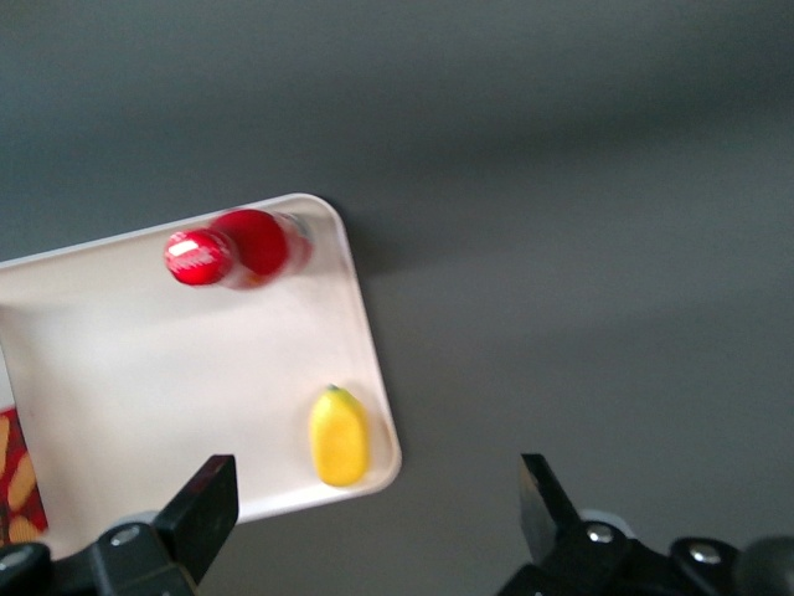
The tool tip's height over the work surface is 25.8 cm.
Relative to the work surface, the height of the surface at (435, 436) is 0.0 cm.
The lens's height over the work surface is 40.5 cm.
